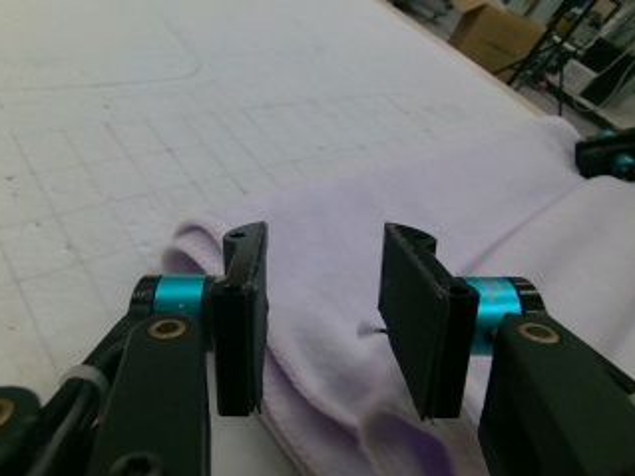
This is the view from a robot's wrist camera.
Q: How far does the camera sit from pixel (170,28)?
A: 28.2cm.
Q: I'd like to know the distance between pixel (407,168) and pixel (506,148).
A: 11.7cm.
Q: Depth to pixel (438,359), please.
A: 7.6cm.
Q: depth from camera for pixel (160,72)
A: 24.1cm.
Q: Depth order question: does pixel (407,168) come after pixel (594,66) going away from the camera? (Y/N)
A: N.
Q: is pixel (628,110) closer than 100cm to the camera
(Y/N)
A: N.
Q: In this picture, how far from the camera is pixel (506,148)?
A: 33.6cm.
